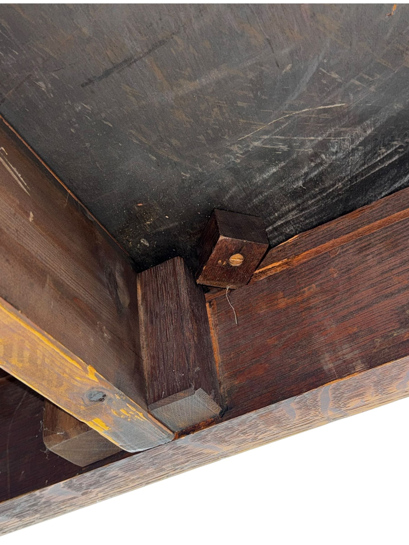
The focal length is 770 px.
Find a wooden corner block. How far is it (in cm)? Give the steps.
Pixel: (176, 347)
Edge pixels: (165, 262), (188, 425)
Span in pixels = sqrt((188 - 165)^2 + (425 - 262)^2) = 165 px
Actual span ≈ 8.2 cm
Distance from the camera = focal length * actual span / span in pixels = 770 * 8.2 / 165 = 38.3 cm
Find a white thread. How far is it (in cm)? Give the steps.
Pixel: (230, 304)
Edge pixels: (227, 286), (237, 325)
Span in pixels = sqrt((237 - 227)^2 + (325 - 286)^2) = 40 px
Actual span ≈ 2.2 cm
Distance from the camera = focal length * actual span / span in pixels = 770 * 2.2 / 40 = 42.4 cm
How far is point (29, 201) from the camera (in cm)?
34.8
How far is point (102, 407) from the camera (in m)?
0.346
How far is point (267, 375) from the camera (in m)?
0.379
